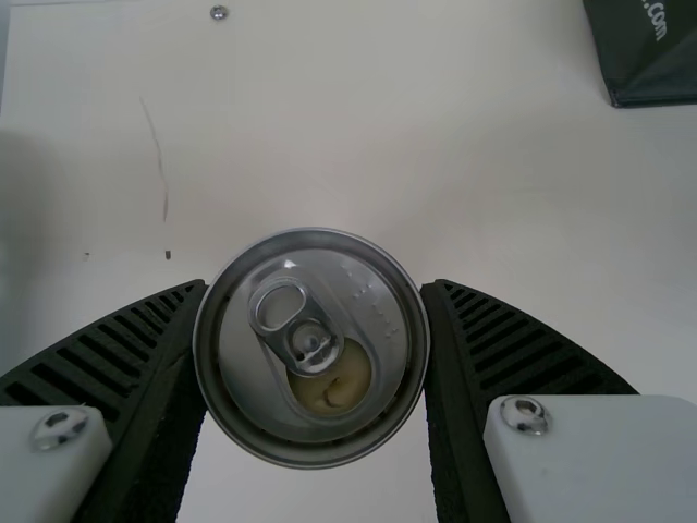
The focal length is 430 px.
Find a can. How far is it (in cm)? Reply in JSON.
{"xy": [310, 331], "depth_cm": 10.1}
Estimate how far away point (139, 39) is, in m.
0.339
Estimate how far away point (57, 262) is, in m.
0.299
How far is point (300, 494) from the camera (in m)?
0.272
